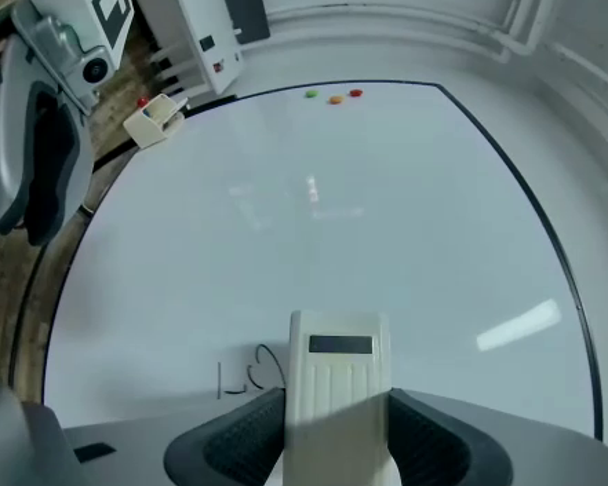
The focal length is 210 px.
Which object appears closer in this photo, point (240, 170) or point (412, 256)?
point (412, 256)

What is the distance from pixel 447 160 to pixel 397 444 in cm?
34.0

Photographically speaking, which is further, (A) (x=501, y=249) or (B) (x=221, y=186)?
(B) (x=221, y=186)

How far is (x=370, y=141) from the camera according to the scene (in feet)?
1.015

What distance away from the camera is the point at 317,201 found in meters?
0.251

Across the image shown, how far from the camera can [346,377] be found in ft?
0.267

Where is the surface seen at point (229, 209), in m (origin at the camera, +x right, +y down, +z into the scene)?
(-0.098, -0.045, 0.277)

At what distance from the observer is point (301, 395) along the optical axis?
79 millimetres

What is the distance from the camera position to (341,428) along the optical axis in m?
0.068

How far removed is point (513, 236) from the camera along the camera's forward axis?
17.1cm

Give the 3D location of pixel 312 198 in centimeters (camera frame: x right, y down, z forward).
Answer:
(0.9, -5.4, 25.5)

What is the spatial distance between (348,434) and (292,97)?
61.2cm

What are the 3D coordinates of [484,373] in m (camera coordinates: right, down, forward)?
(0.148, 0.104, 0.108)

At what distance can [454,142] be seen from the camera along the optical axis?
0.930 ft

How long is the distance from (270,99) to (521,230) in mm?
585

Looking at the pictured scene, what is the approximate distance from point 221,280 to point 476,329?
0.839 feet

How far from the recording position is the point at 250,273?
0.701 feet

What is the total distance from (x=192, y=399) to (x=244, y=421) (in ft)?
0.495

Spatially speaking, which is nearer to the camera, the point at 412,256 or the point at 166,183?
the point at 412,256

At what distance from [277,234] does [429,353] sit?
0.629 feet

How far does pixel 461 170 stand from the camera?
24.3cm

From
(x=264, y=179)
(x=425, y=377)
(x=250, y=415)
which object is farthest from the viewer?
(x=264, y=179)

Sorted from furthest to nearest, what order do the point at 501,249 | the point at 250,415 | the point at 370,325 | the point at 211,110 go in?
the point at 211,110
the point at 501,249
the point at 370,325
the point at 250,415
